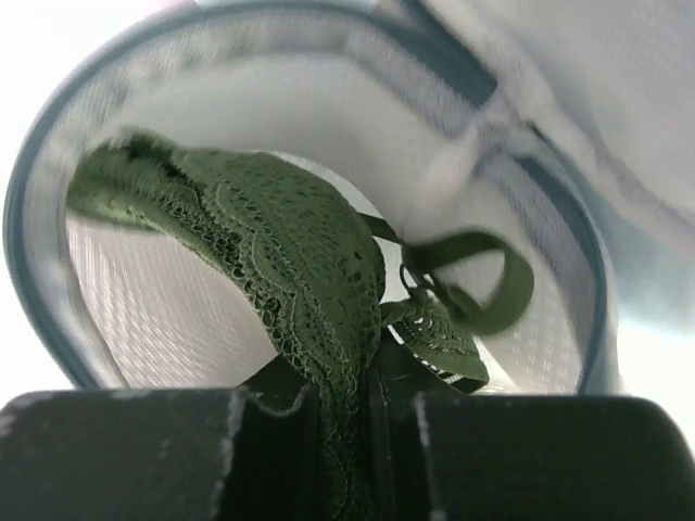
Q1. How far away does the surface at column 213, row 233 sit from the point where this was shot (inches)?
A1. 3.7 in.

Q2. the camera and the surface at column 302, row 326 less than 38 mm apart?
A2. No.

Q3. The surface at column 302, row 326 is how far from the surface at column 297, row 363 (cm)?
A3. 0.8 cm.

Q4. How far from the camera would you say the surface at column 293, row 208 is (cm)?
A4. 10.2 cm.

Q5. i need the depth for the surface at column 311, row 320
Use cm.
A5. 8.9 cm.

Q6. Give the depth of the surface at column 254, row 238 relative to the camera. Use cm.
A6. 9.2 cm.

